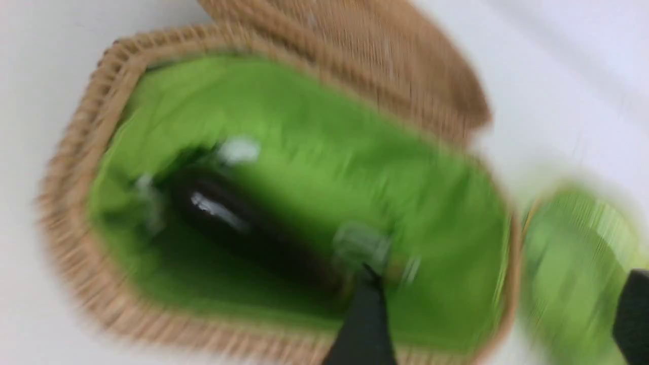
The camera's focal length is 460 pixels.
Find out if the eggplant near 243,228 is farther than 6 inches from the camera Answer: yes
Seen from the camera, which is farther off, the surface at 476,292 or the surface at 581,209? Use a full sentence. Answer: When the surface at 476,292 and the surface at 581,209 are compared by camera distance, the farther is the surface at 581,209.
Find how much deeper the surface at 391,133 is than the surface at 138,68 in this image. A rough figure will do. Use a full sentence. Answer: From the viewpoint, the surface at 391,133 is farther than the surface at 138,68 by approximately 4 inches.
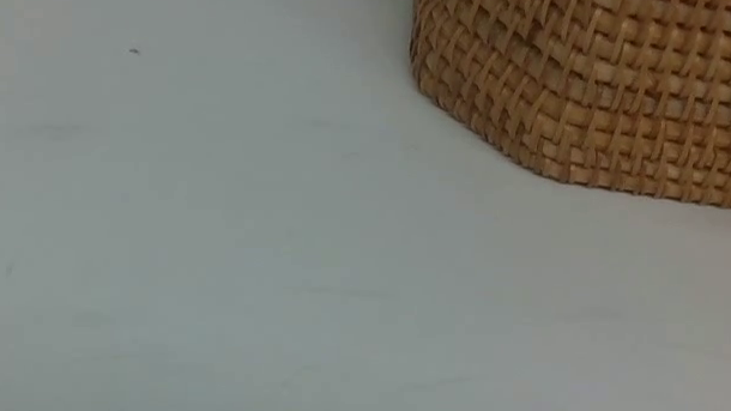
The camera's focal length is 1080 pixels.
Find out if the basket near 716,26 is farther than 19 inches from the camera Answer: no
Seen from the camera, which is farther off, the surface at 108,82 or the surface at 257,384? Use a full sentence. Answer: When the surface at 108,82 and the surface at 257,384 are compared by camera distance, the farther is the surface at 108,82.
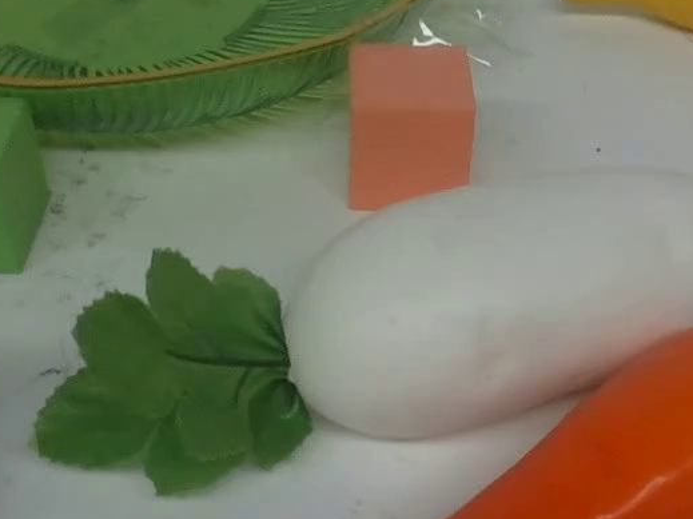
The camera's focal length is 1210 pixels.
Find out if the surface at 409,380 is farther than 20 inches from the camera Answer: no
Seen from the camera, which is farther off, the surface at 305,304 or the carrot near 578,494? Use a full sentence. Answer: When the surface at 305,304 and the carrot near 578,494 are compared by camera distance, the farther is the surface at 305,304.
